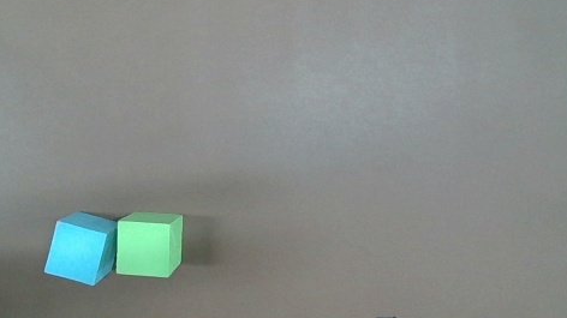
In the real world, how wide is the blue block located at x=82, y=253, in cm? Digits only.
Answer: 6.9
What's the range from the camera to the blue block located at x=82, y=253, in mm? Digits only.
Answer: 516
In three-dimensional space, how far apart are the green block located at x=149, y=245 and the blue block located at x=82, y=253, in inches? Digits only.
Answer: 3.0
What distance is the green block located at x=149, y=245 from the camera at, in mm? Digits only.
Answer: 512
